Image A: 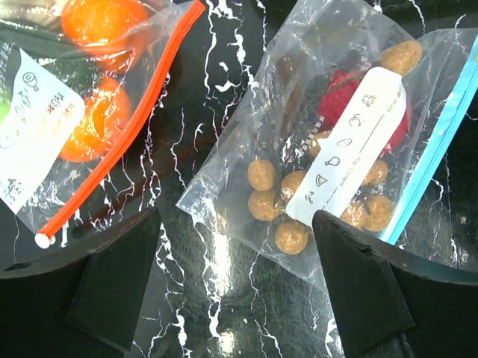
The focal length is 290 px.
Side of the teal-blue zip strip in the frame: right.
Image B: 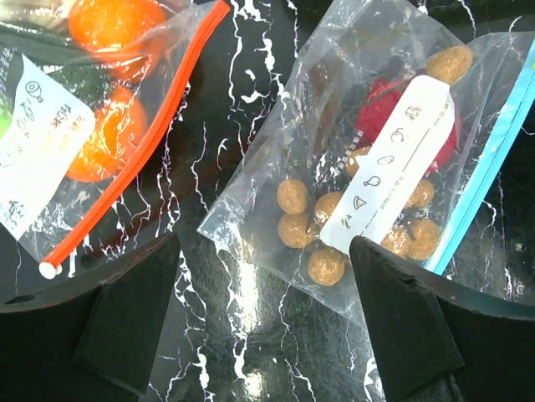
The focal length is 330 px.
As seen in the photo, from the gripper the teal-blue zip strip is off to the right.
